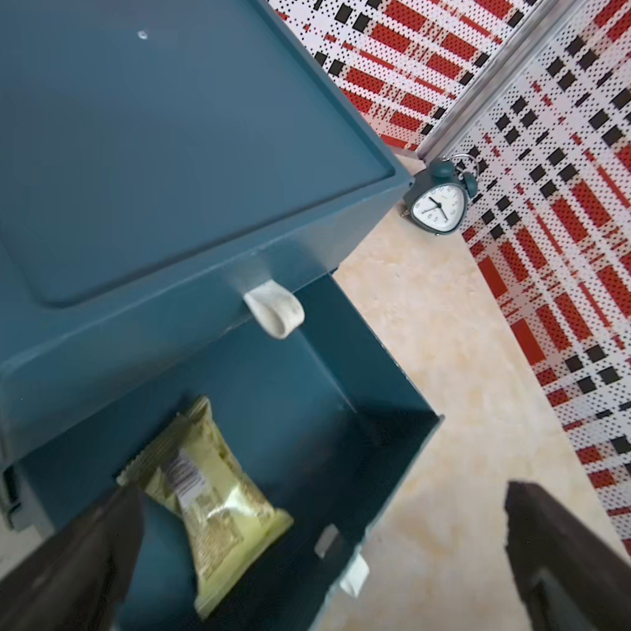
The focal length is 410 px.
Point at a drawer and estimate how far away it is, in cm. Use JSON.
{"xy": [327, 423], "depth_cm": 28.2}
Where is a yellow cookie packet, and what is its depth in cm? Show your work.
Position in the image: (186, 468)
Edge pixels: (155, 438), (246, 569)
Size in pixels = sqrt((246 - 155)^2 + (569 - 438)^2) = 160 px
Real size: about 7.5 cm
Distance = focal length * real size / size in pixels = 410 * 7.5 / 160 = 19.2 cm
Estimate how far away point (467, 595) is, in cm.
35.6
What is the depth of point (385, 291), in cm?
51.4
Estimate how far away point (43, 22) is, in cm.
14.3
